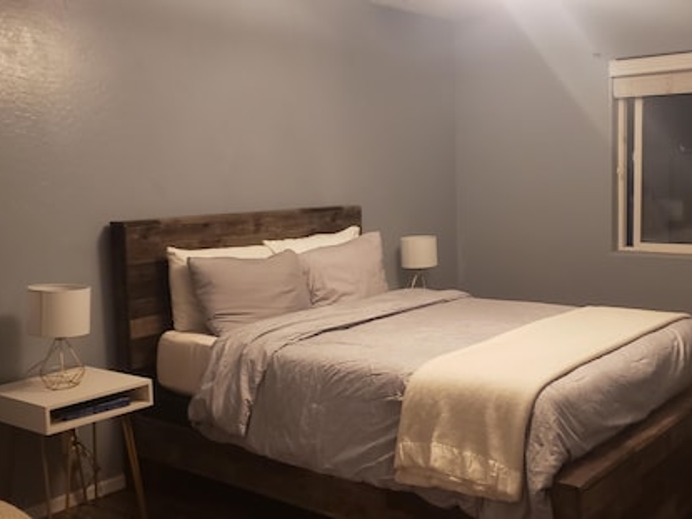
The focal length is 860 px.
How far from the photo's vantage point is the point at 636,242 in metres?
5.07

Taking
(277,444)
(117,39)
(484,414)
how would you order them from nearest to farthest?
(484,414), (277,444), (117,39)

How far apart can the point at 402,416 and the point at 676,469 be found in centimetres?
103

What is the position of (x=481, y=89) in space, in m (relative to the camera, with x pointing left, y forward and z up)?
(-0.87, 5.51, 1.10)

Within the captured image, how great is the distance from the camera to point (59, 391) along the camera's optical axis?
316 centimetres

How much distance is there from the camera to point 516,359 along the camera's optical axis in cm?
283

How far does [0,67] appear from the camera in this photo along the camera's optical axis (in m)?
3.32

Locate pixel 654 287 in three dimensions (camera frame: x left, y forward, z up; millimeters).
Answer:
(-1801, 4912, -166)

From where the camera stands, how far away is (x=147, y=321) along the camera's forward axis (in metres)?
3.76

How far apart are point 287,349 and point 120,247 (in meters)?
0.93

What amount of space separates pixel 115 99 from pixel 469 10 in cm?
252

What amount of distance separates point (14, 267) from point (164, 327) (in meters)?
0.70

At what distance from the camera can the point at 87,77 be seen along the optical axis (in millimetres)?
3604

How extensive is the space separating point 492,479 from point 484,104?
3474mm

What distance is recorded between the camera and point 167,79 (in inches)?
154

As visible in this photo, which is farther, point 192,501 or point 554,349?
point 192,501

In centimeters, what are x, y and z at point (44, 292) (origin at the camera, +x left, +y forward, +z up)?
(106, 310, -12)

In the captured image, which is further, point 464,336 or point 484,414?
point 464,336

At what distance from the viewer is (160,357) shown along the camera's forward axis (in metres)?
3.72

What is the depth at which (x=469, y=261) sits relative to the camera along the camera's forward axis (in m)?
5.73

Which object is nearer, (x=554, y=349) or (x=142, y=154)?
(x=554, y=349)

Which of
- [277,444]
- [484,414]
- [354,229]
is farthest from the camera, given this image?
[354,229]

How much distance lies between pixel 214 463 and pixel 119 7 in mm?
1944
